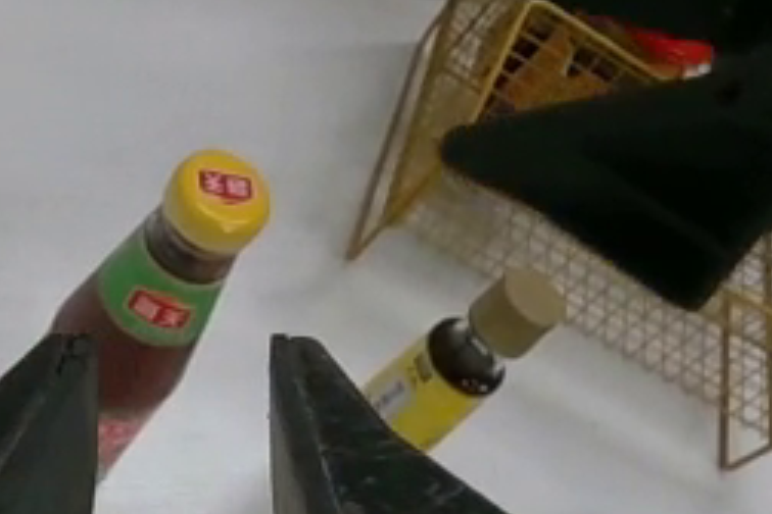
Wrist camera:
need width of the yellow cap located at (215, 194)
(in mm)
About 33 millimetres across.

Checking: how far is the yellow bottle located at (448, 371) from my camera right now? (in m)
I'd estimate 0.483 metres.

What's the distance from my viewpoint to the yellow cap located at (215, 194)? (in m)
It's 0.368 metres away.

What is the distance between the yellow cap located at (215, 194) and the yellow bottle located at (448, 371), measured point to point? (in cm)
Around 16.2 centimetres.

